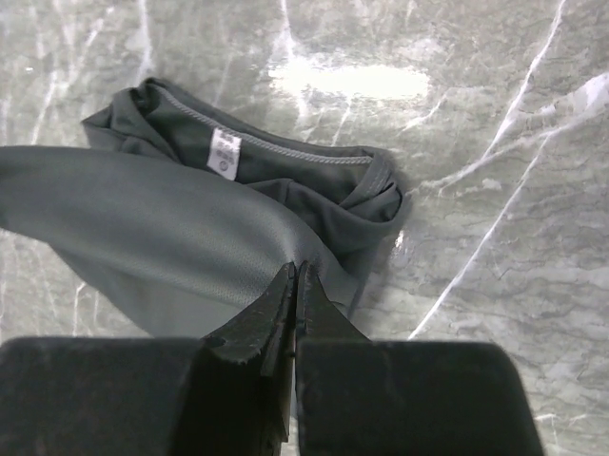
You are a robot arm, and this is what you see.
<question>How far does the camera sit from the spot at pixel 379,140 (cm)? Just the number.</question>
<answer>20.5</answer>
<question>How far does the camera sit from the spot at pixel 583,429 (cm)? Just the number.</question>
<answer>19.9</answer>
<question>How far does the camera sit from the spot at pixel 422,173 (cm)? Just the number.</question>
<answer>19.9</answer>
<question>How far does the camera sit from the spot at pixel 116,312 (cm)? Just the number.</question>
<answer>36.4</answer>
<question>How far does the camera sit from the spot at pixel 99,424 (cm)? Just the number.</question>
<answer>2.9</answer>
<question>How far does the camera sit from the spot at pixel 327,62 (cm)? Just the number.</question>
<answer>20.5</answer>
